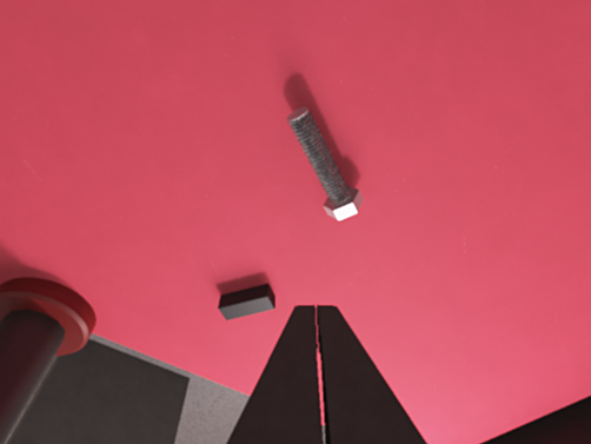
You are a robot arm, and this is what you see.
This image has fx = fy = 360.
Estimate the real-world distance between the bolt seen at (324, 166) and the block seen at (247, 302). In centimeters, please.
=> 14.6 centimetres
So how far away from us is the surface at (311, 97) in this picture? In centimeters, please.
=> 23.5 centimetres
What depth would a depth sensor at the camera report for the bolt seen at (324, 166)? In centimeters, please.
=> 24.3 centimetres
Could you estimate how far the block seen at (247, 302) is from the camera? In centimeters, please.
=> 32.1 centimetres
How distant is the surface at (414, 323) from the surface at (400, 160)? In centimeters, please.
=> 18.5 centimetres
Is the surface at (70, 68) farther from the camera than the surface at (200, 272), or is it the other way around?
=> the surface at (200, 272)
